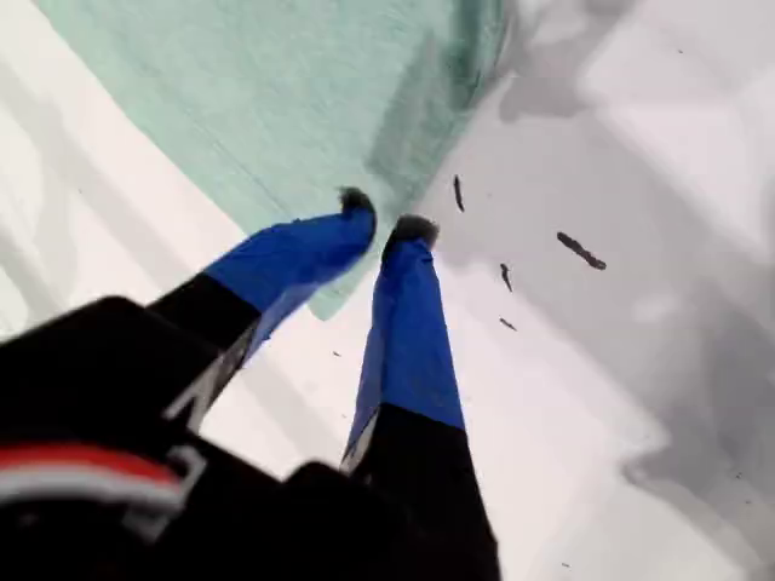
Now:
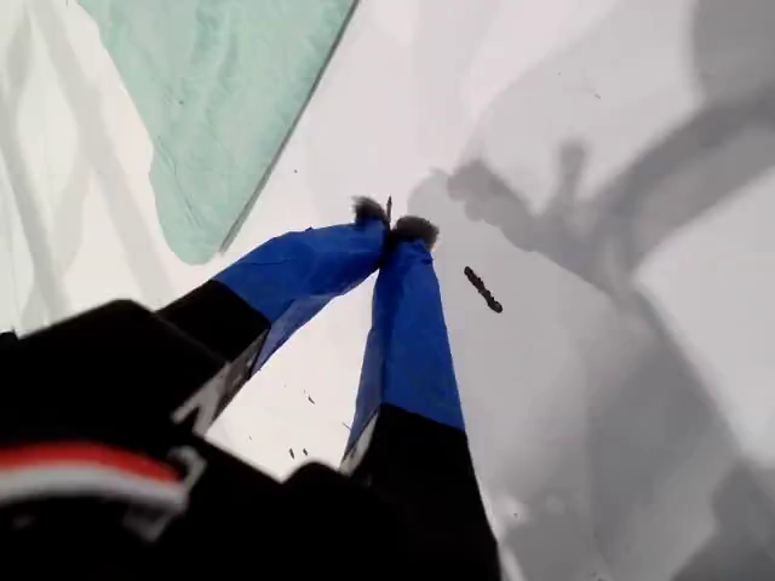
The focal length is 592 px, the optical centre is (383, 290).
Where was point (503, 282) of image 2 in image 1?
[600, 240]
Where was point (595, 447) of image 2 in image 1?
[721, 369]
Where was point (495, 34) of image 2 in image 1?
out of view
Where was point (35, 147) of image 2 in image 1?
[30, 191]
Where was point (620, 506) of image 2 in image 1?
[754, 414]
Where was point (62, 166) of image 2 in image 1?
[68, 205]
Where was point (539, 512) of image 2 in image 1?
[673, 434]
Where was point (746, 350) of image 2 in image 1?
out of view
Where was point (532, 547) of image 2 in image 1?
[670, 465]
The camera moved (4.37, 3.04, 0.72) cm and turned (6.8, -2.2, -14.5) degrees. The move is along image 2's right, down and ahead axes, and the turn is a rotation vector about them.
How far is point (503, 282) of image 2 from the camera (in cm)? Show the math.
Same point in image 1: (600, 240)
Lens distortion: small
Corrected for the turn = (600, 240) rotated by (-6.8, 2.2, 14.5) degrees = (623, 369)
Parallax in x = 623 - 503 = 120 px
Pixels from centre = 623 - 383 = 240 px
Depth = (focal length * move right - pixels from centre * move ahead) / parallax = (592 * 4.37 - 240 * 0.72) / 120 = (2587.04 - 172.8) / 120 = 2414.24 / 120 = 20.1 cm
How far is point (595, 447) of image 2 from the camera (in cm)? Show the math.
Same point in image 1: (721, 369)
Lens distortion: small
Corrected for the turn = (721, 369) rotated by (-6.8, 2.2, 14.5) degrees = (722, 535)
Parallax in x = 722 - 595 = 127 px
Pixels from centre = 722 - 383 = 339 px
Depth = (focal length * move right - pixels from centre * move ahead) / parallax = (592 * 4.37 - 339 * 0.72) / 127 = (2587.04 - 244.08) / 127 = 2342.96 / 127 = 18.4 cm
